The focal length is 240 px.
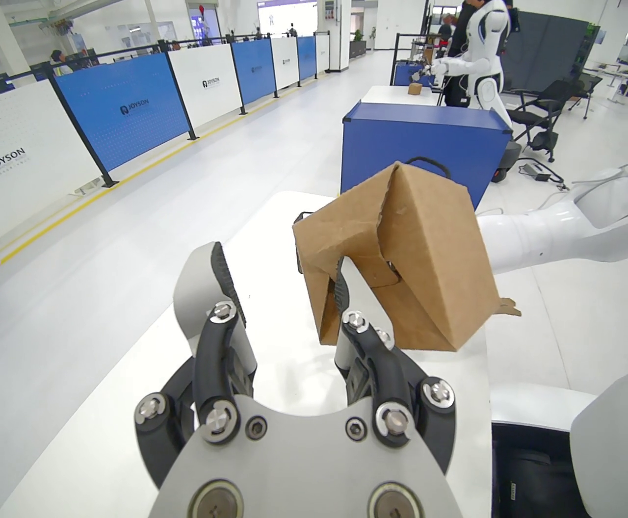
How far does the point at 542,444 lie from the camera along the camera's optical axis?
0.57 m

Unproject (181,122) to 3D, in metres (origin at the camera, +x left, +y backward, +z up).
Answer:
(1.708, -3.129, 1.966)

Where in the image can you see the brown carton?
(432, 255)

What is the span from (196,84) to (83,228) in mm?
2576

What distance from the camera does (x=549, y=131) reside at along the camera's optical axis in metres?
2.09

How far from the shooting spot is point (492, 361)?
1.00 m

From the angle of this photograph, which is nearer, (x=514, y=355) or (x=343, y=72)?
(x=514, y=355)

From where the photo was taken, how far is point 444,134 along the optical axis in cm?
87.1

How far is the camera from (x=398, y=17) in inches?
207.97

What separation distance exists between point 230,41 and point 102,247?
150.58 inches

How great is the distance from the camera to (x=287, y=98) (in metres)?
4.76

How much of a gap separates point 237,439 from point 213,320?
0.04 m

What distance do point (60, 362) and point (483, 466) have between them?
5.820 ft

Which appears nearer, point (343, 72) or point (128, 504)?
point (128, 504)

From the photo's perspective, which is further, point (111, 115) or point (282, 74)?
point (282, 74)

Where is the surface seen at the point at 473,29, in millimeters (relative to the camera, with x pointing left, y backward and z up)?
(-1183, -1477, 1667)

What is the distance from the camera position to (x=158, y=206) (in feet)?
6.99

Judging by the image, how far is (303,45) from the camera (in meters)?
5.02
